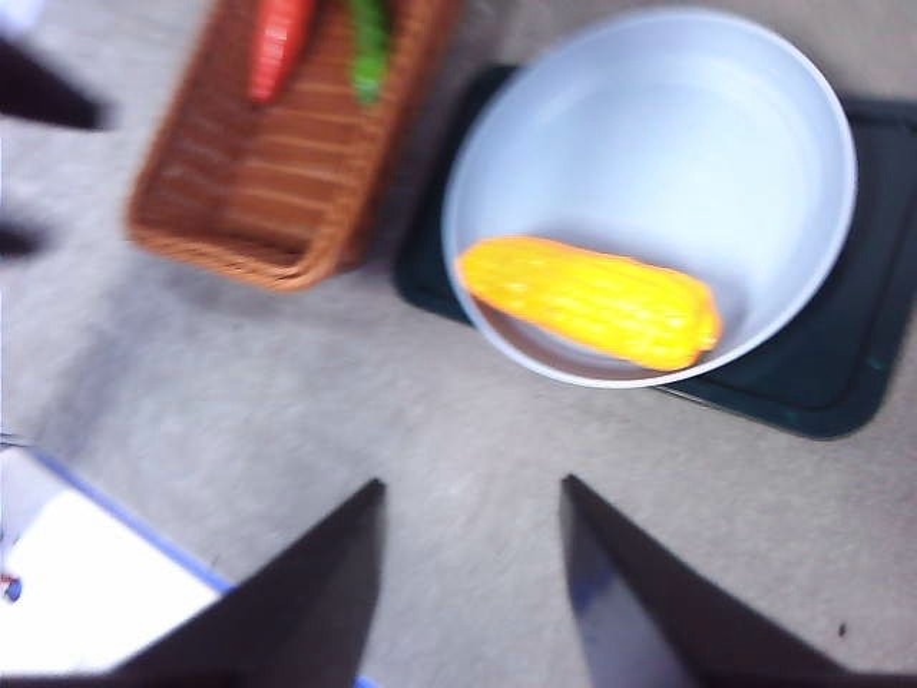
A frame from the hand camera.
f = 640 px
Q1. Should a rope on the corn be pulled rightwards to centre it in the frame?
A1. no

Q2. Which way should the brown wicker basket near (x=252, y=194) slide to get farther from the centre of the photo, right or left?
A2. left

